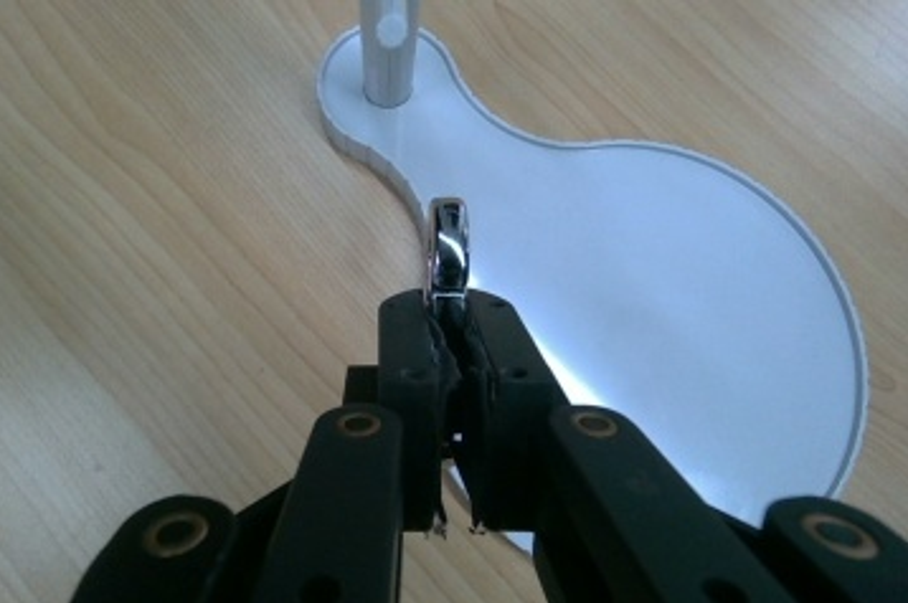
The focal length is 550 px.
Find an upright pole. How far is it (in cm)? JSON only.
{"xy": [386, 49], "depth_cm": 19.0}
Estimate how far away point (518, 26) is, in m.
0.25
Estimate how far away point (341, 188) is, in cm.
23.0
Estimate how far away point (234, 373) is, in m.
0.22
